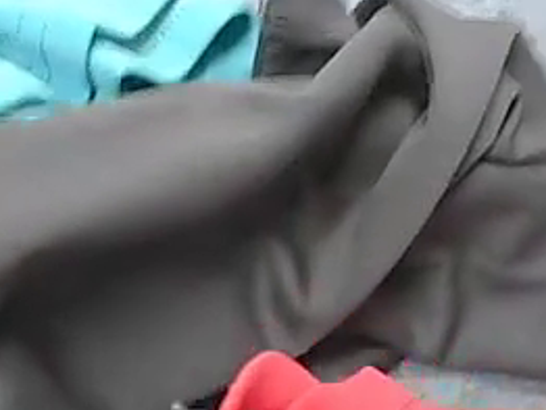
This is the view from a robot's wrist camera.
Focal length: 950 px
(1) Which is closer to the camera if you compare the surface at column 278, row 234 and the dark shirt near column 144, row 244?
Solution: Of the surface at column 278, row 234 and the dark shirt near column 144, row 244, the one in front from the camera's view is the dark shirt near column 144, row 244.
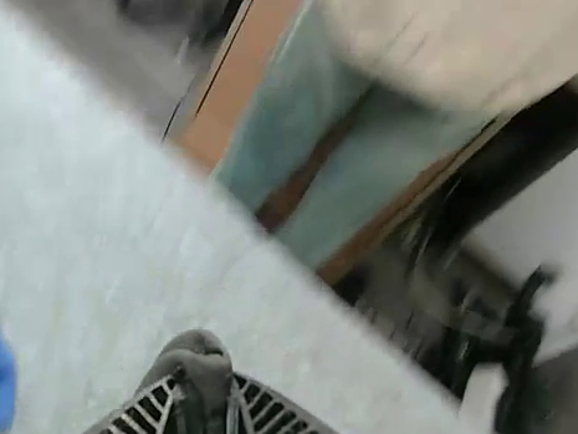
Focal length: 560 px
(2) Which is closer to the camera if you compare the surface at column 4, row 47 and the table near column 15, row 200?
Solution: Of the surface at column 4, row 47 and the table near column 15, row 200, the one in front from the camera's view is the table near column 15, row 200.
